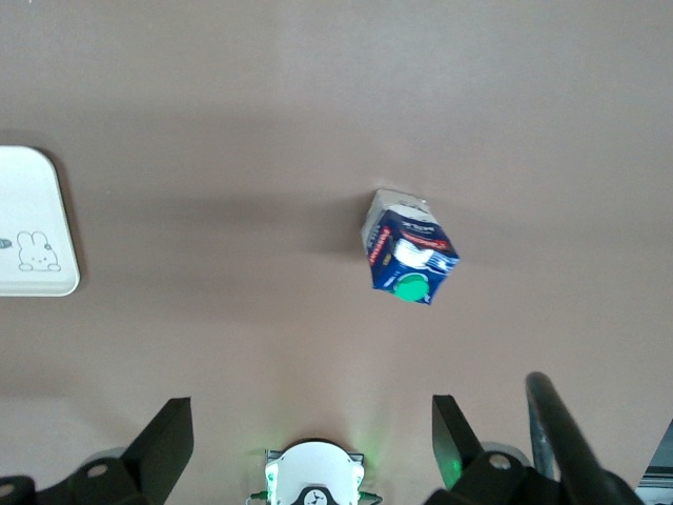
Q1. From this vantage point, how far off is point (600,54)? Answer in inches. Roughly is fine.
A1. approximately 20 inches

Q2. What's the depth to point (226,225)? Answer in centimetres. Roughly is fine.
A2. approximately 59 centimetres

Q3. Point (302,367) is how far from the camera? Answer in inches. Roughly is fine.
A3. approximately 27 inches

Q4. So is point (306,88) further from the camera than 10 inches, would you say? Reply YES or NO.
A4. YES

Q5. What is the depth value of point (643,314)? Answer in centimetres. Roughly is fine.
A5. approximately 67 centimetres

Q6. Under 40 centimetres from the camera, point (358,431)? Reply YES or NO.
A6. NO

